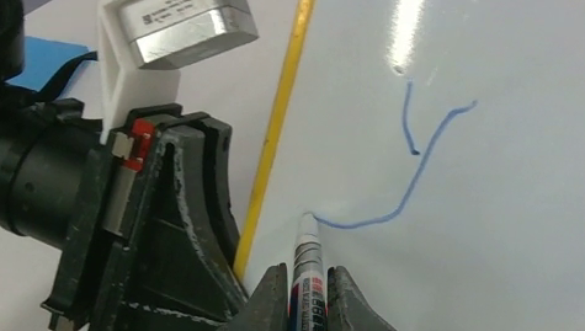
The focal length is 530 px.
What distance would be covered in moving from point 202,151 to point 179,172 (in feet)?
0.053

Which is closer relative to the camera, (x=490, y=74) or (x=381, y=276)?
(x=490, y=74)

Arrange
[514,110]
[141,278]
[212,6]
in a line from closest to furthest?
[514,110], [212,6], [141,278]

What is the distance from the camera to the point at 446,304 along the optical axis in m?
0.197

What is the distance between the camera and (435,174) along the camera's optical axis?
19.1 cm

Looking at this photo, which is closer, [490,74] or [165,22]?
[490,74]

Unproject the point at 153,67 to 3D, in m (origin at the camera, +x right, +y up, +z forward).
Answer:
(-0.052, 0.037, 0.207)

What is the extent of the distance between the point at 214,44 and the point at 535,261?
13.8 centimetres

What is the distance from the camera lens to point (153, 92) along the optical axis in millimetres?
217

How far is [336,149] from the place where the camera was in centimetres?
20.9

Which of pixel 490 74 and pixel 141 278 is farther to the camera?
pixel 141 278

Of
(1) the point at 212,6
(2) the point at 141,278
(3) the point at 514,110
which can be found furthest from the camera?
(2) the point at 141,278

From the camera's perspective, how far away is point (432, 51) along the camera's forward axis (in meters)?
0.184

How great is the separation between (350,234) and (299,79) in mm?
65

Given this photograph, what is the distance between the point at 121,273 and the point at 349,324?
143 millimetres

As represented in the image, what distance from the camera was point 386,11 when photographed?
0.190 m

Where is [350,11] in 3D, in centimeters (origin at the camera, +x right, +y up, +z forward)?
(2.1, 5.5, 19.7)

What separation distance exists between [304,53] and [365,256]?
83 mm

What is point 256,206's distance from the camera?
0.762 ft

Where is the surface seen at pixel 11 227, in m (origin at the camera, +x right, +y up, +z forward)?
(-0.121, -0.027, 0.232)

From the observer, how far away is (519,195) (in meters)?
0.176

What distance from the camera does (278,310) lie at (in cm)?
10.6

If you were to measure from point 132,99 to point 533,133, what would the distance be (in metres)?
0.145
